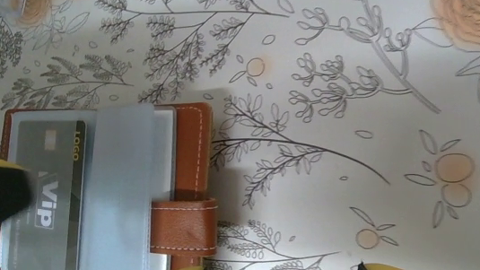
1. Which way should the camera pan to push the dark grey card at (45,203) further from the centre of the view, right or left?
right
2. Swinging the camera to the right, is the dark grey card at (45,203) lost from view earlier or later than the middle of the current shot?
earlier
